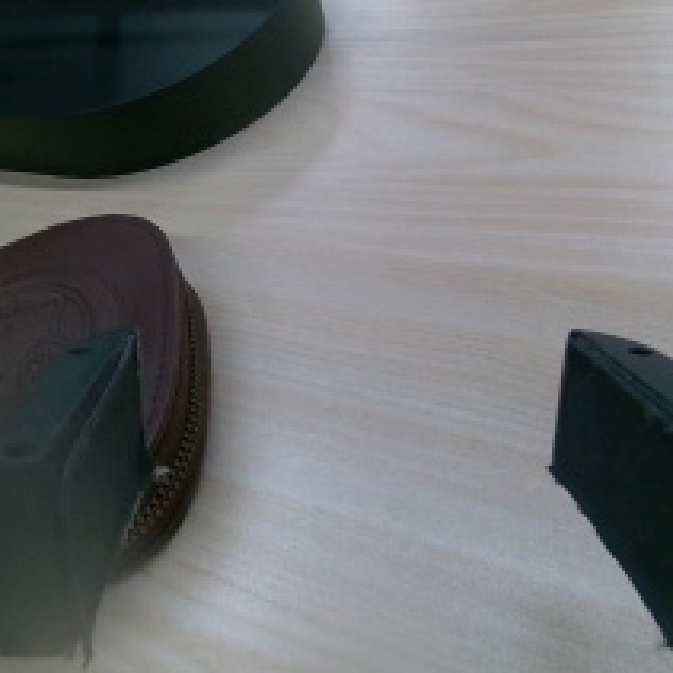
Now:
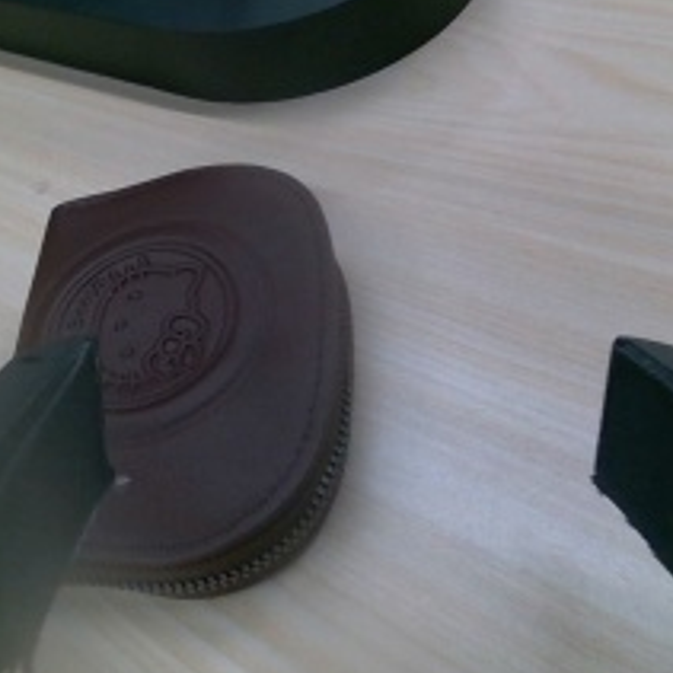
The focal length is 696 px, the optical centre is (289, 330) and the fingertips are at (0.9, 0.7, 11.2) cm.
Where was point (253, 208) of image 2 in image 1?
[109, 246]
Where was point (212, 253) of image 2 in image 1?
[73, 287]
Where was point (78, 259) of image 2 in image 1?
out of view
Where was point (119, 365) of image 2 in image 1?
out of view
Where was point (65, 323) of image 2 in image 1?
out of view
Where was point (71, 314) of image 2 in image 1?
out of view
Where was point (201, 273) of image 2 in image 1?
[63, 304]
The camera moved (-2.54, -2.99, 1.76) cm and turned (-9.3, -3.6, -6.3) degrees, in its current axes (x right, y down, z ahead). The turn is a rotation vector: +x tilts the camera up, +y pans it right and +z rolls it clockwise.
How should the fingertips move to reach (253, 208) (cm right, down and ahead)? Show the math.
Match in image 1: (109, 246)
Lens distortion: small
Without the rotation = (109, 246) rotated by (9.3, 3.6, 6.3) degrees = (166, 113)
Shift in y = 113 - 208 = -95 px
Pixels from centre = 113 - 330 = -217 px
Depth = (focal length · move down - pixels from centre · move ahead) / shift = (696 · (-2.99) - (-217) · 1.76) / (-95) = (-2081.04 - (-381.92)) / (-95) = -1699.12 / (-95) = 17.9 cm
Right of the camera = (x - centre x) · depth / focal length = (253 - 289) · 17.9 / 696 = -0.9 cm
Down from the camera = (y - centre y) · depth / focal length = (208 - 330) · 17.9 / 696 = -3.1 cm
Offset = (right, down, depth) - fingertips = (-0.9, -3.1, 17.9) - (0.9, 0.7, 11.2) = (-1.8, -3.8, 6.7) cm
Between the fingers? no
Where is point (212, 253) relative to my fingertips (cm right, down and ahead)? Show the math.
Match in image 1: (73, 287)
Lens distortion: small
Without the rotation = (73, 287) rotated by (9.3, 3.6, 6.3) degrees = (127, 152)
Shift in y = 152 - 253 = -101 px
Pixels from centre = 152 - 330 = -178 px
Depth = (focal length · move down - pixels from centre · move ahead) / shift = (696 · (-2.99) - (-178) · 1.76) / (-101) = (-2081.04 - (-313.28)) / (-101) = -1767.76 / (-101) = 17.5 cm
Right of the camera = (x - centre x) · depth / focal length = (212 - 289) · 17.5 / 696 = -1.9 cm
Down from the camera = (y - centre y) · depth / focal length = (253 - 330) · 17.5 / 696 = -1.9 cm
Offset = (right, down, depth) - fingertips = (-1.9, -1.9, 17.5) - (0.9, 0.7, 11.2) = (-2.8, -2.6, 6.3) cm
Between the fingers? no
